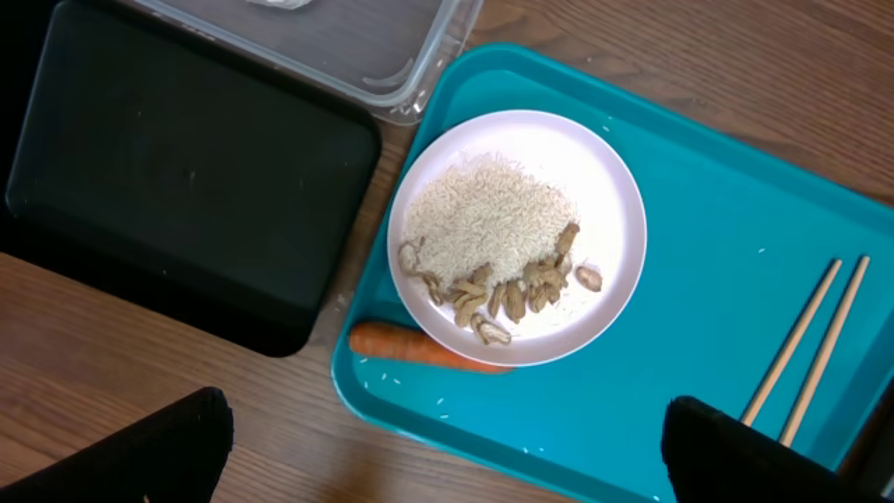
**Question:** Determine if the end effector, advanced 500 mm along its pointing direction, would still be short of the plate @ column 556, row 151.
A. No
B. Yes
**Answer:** A

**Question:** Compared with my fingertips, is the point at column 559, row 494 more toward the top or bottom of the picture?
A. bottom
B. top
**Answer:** A

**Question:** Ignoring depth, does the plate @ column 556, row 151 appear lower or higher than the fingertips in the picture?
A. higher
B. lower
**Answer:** A

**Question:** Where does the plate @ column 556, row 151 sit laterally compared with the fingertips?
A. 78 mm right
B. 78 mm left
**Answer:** A

